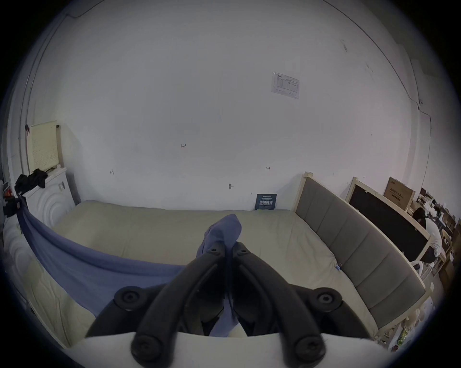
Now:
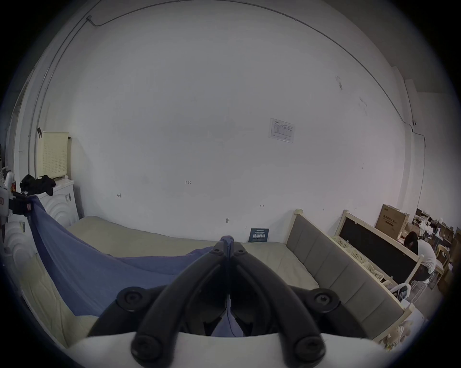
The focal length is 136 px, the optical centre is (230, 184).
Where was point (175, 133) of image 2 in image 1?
[165, 94]
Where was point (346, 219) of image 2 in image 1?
[356, 187]
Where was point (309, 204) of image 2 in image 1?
[318, 167]
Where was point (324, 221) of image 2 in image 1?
[335, 187]
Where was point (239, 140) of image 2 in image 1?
[238, 96]
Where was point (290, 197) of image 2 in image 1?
[299, 158]
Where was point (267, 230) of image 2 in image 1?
[275, 196]
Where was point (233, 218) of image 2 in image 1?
[237, 183]
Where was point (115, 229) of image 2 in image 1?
[111, 210]
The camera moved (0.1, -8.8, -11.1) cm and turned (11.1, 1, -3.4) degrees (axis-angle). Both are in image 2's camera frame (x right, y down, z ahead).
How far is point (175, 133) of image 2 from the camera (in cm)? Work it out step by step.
In image 1: (165, 94)
Lens distortion: too large to triangulate
Depth by eye ≈ 89.8 cm
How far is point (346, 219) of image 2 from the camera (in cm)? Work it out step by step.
In image 1: (356, 187)
Lens distortion: too large to triangulate
Depth by eye ≈ 125.0 cm
